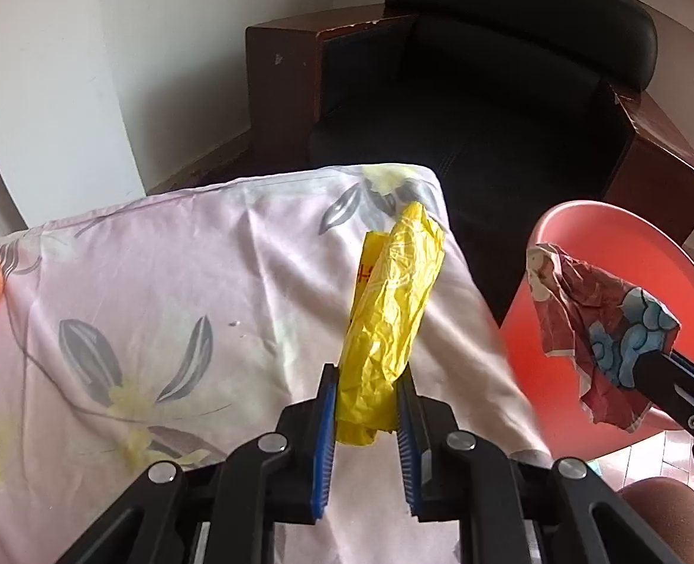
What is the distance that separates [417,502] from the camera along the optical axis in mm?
67

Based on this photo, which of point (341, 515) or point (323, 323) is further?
point (323, 323)

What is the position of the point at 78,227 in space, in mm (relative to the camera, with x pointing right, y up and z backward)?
(-248, 50, -267)

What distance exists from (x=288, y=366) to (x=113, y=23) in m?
0.932

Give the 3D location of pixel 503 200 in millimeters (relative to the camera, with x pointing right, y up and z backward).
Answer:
(260, 136, -559)

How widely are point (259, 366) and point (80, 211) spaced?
0.644 metres

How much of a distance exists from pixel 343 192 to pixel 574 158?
68.0cm

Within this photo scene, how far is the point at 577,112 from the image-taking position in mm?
721

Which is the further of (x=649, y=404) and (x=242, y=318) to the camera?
(x=242, y=318)

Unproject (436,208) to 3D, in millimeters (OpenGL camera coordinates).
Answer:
(76, 63, -302)

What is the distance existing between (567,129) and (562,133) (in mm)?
18

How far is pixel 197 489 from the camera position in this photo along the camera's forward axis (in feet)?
0.228

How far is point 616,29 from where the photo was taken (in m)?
0.578

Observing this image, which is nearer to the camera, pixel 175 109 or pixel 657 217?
pixel 657 217

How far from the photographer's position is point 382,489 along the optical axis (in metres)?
0.169

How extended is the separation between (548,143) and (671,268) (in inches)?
22.39

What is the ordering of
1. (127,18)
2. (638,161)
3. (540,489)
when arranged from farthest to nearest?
(127,18), (638,161), (540,489)

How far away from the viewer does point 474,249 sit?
603 millimetres

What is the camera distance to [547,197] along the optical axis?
0.566 m

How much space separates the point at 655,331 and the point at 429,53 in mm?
978

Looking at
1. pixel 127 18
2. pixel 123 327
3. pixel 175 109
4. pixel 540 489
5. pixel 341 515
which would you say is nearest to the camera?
pixel 540 489

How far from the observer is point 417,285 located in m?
0.128

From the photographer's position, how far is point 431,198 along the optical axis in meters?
0.305
